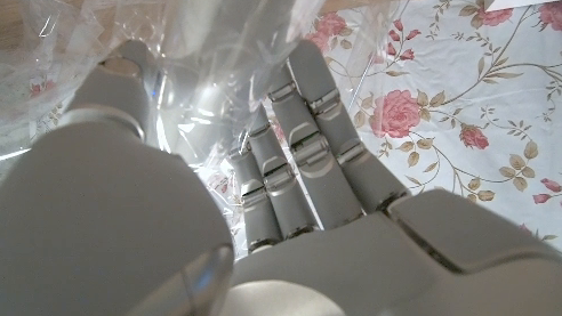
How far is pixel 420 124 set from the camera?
464 millimetres

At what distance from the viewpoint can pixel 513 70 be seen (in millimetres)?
437

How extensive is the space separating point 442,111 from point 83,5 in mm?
676

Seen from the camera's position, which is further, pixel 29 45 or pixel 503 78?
pixel 29 45

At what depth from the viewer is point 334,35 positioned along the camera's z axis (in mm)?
519

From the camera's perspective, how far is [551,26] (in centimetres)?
43.1

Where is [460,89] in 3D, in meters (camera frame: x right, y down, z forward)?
(0.303, -0.106, 0.455)

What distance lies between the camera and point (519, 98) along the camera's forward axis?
43.1 centimetres

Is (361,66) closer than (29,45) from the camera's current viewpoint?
Yes

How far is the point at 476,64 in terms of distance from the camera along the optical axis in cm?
45.2

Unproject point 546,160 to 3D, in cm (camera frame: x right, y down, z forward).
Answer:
(40.4, 0.4, 41.4)

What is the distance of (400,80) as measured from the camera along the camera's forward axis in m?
0.48

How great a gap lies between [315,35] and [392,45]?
0.14 meters

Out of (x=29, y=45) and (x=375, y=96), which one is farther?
(x=29, y=45)

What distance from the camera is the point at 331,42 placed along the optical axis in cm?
51.9

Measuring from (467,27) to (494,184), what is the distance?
0.25 meters

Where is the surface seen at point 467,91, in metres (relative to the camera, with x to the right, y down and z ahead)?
(0.312, -0.102, 0.451)

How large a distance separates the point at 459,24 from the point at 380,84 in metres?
0.15

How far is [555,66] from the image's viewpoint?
423 mm

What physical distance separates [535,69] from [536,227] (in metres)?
0.23

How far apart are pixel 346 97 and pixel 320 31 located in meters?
0.14
